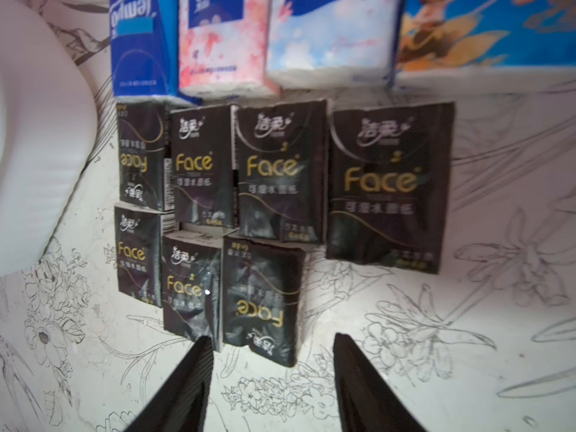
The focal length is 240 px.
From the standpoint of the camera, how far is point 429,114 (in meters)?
0.09

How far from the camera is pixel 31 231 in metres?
0.21

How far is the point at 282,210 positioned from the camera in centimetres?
12.0

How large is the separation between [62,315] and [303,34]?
0.35m

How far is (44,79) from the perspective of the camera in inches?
5.96

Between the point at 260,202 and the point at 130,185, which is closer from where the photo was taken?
the point at 260,202

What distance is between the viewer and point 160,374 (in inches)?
8.12

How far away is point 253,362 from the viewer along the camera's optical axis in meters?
0.17

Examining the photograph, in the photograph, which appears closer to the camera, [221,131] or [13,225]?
[221,131]

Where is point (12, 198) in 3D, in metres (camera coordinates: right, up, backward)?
(-0.205, 0.012, -0.166)

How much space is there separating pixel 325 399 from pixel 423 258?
0.11 meters

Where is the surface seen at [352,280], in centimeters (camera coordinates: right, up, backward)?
(3.4, -3.3, -13.5)

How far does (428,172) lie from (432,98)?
3.9 centimetres

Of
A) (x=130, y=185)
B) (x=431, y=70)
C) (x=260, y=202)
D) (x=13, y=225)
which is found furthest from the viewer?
(x=13, y=225)

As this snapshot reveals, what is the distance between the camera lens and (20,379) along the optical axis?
320 millimetres

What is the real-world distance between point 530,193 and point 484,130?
0.03 m

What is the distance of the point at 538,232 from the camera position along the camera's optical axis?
0.346 ft
